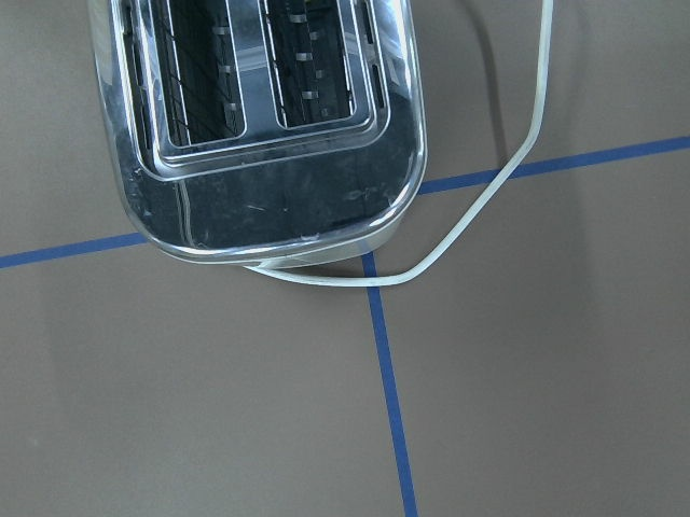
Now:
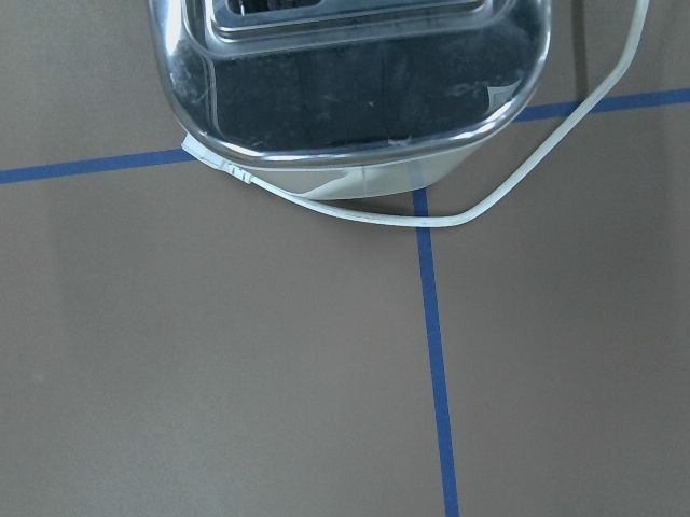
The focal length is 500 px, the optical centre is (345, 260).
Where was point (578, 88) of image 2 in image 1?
[499, 158]
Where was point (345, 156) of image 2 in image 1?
[269, 250]
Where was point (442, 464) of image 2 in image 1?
[405, 503]
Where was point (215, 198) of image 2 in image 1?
[187, 271]
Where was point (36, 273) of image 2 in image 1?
[30, 346]
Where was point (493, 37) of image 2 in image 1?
[377, 153]
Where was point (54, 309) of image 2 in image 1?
[47, 379]
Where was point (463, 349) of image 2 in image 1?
[415, 394]
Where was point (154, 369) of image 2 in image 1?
[138, 429]
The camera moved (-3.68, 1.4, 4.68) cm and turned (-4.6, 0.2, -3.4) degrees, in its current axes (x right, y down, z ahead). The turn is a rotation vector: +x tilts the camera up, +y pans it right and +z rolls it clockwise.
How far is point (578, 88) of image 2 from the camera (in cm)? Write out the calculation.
Match in image 1: (499, 158)
Lens distortion: small
With the camera's turn undone = (499, 158) rotated by (4.6, -0.2, 3.4) degrees = (507, 125)
Parallax in x = 507 - 578 = -71 px
Pixels from centre = 507 - 345 = 162 px
Depth = (focal length * move right - pixels from centre * move ahead) / parallax = (500 * (-3.68) - 162 * 4.68) / (-71) = (-1840 - 758.16) / (-71) = -2598.16 / (-71) = 36.6 cm
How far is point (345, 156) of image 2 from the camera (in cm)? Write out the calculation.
Match in image 1: (269, 250)
Lens distortion: small
With the camera's turn undone = (269, 250) rotated by (4.6, -0.2, 3.4) degrees = (269, 205)
Parallax in x = 269 - 345 = -76 px
Pixels from centre = 269 - 345 = -76 px
Depth = (focal length * move right - pixels from centre * move ahead) / parallax = (500 * (-3.68) - (-76) * 4.68) / (-76) = (-1840 - (-355.68)) / (-76) = -1484.32 / (-76) = 19.5 cm
